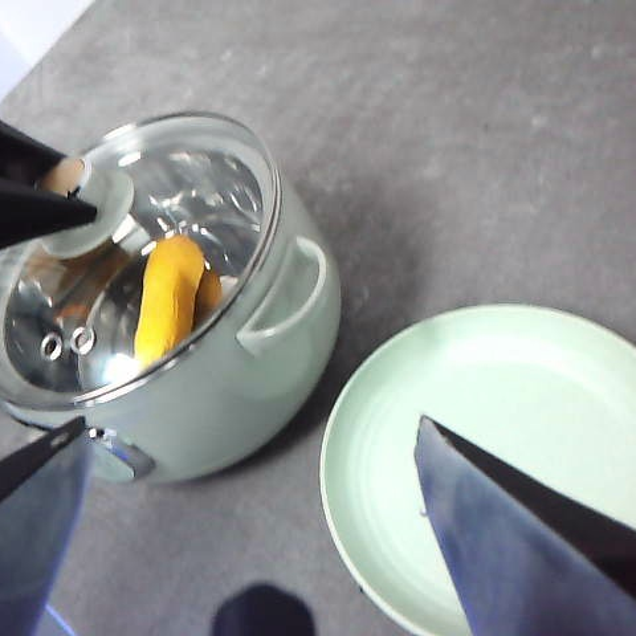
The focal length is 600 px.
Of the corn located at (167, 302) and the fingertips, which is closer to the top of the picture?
the corn located at (167, 302)

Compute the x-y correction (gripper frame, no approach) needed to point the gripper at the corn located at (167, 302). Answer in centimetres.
left: 6.1 cm and down: 7.2 cm

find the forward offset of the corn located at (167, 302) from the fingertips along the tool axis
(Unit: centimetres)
28.4 cm

